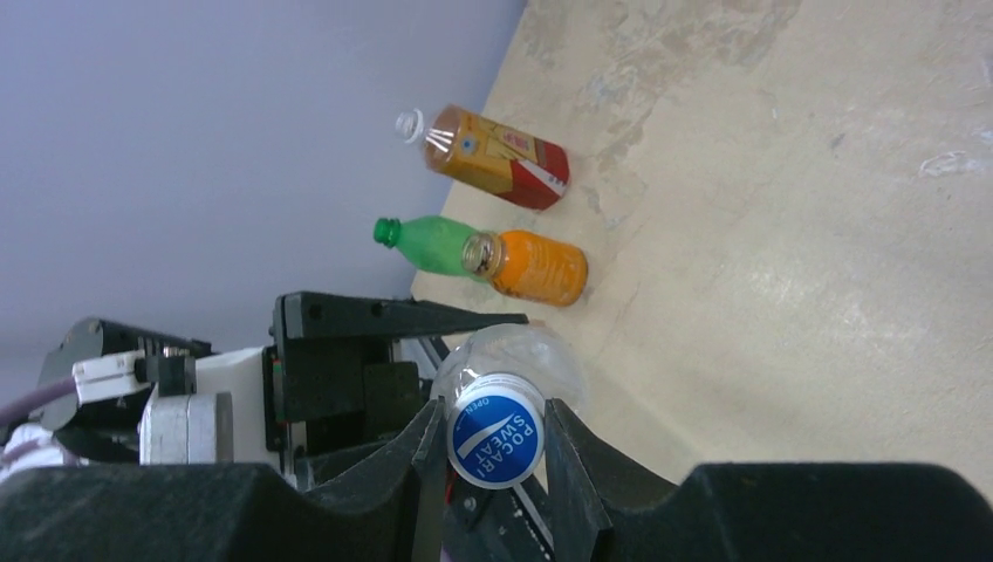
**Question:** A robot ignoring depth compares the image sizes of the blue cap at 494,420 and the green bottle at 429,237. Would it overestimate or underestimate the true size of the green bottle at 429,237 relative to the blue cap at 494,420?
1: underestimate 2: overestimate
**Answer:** 1

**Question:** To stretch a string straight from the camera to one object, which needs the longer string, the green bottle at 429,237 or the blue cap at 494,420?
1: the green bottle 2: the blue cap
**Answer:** 1

